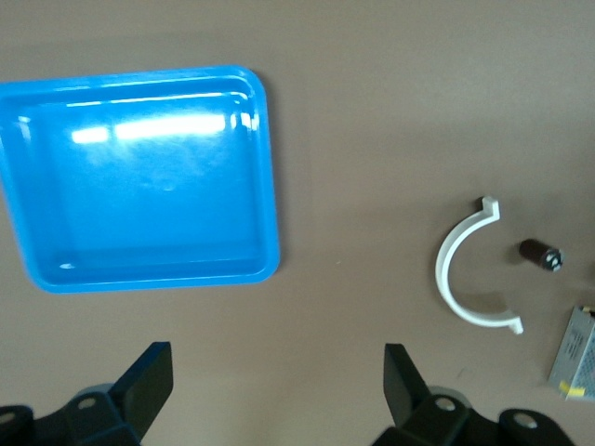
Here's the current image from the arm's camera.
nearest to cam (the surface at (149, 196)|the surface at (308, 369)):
The surface at (149, 196).
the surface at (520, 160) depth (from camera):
45.7 centimetres.
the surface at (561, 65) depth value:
42.7 centimetres.
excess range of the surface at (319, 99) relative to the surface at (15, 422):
34.3 centimetres.
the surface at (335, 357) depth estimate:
53.4 centimetres.
